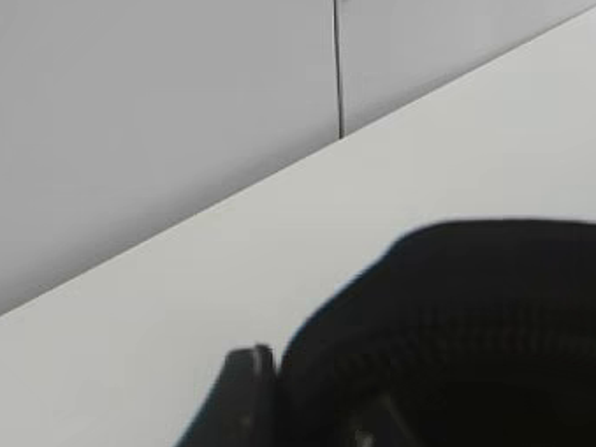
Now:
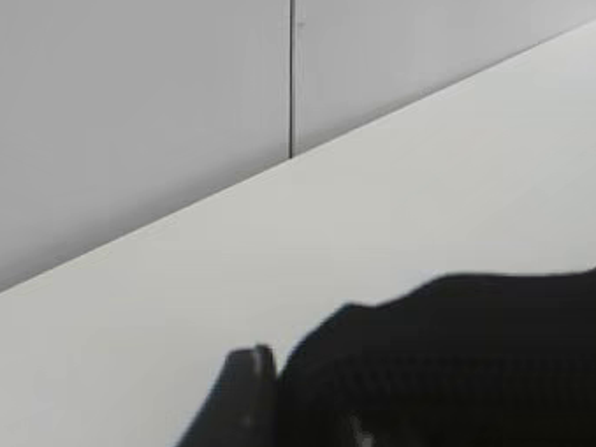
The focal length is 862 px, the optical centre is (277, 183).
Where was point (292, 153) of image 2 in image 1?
[343, 133]
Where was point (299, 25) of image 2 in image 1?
[343, 1]
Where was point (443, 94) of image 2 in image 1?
[495, 64]
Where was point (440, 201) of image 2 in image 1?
[497, 173]
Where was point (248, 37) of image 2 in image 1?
[291, 17]
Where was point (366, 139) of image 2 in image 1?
[417, 115]
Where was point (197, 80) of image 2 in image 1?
[242, 63]
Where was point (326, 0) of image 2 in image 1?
out of view
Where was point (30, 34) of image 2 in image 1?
[72, 25]
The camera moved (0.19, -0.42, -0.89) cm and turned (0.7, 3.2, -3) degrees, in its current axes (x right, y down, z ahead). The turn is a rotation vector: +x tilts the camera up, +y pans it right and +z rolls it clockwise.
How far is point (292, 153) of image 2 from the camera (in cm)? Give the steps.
Match in image 1: (343, 133)
Lens distortion: small
With the camera's turn undone = (343, 133) rotated by (-0.7, -3.2, 3) degrees = (297, 146)
Shift in y = 146 - 153 = -7 px, too small to triangulate
Estimated depth ~ 58.7 cm
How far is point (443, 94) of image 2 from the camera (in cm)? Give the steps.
Match in image 1: (495, 64)
Lens distortion: small
With the camera's turn undone = (495, 64) rotated by (-0.7, -3.2, 3) degrees = (450, 86)
Shift in y = 86 - 94 = -8 px, too small to triangulate
Estimated depth ~ 65.4 cm
